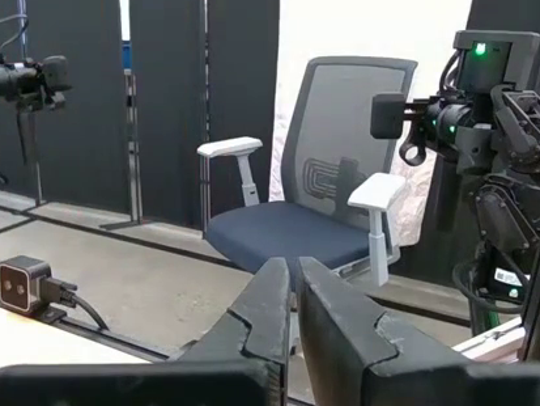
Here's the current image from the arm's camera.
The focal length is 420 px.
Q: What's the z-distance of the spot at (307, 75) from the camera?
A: 165.4 centimetres
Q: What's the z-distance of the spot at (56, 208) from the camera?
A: 305.9 centimetres
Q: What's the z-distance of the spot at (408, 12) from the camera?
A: 185.7 centimetres
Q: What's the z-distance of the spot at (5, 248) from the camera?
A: 239.7 centimetres
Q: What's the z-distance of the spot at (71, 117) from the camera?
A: 292.2 centimetres
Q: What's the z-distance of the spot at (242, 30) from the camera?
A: 224.3 centimetres
